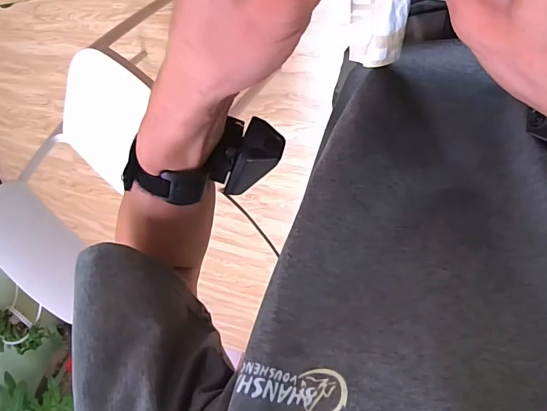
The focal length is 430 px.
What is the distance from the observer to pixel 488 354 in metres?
0.159

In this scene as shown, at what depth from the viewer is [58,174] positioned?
2508mm

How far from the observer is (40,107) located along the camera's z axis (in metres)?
1.966

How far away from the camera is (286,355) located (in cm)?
18.8

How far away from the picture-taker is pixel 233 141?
28.1 centimetres

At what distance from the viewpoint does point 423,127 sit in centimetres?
27.3

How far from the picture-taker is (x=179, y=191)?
275 mm
